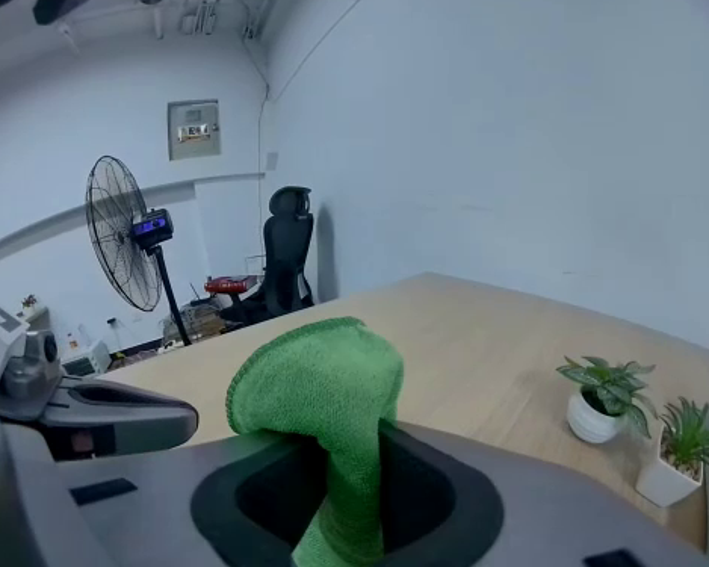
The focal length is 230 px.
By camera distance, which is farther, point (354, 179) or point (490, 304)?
point (354, 179)

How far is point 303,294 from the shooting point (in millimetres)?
1505

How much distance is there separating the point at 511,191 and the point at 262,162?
7.324 feet

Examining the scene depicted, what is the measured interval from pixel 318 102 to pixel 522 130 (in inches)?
49.95

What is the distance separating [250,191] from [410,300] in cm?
216.4

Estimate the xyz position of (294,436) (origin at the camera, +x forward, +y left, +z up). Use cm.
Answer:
(7.3, 2.3, -5.7)

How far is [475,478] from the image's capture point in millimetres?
47

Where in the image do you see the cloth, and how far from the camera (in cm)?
(319,383), 8.0 cm

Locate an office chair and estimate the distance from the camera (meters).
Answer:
[289, 256], 1.371 meters

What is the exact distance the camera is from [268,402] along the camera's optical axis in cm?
7.9

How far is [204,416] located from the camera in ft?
0.717

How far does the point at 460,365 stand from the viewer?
287mm

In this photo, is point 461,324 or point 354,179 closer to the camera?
point 461,324

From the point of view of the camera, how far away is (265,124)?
196.8 cm

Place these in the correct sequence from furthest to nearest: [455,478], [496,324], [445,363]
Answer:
[496,324] > [445,363] > [455,478]

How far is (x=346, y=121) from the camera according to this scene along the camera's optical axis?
110.9 cm

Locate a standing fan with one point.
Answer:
(123, 232)

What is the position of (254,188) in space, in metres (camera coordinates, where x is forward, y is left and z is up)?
(2.119, 0.980, 0.963)

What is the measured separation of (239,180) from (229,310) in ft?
4.497

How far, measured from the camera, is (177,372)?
0.305 m
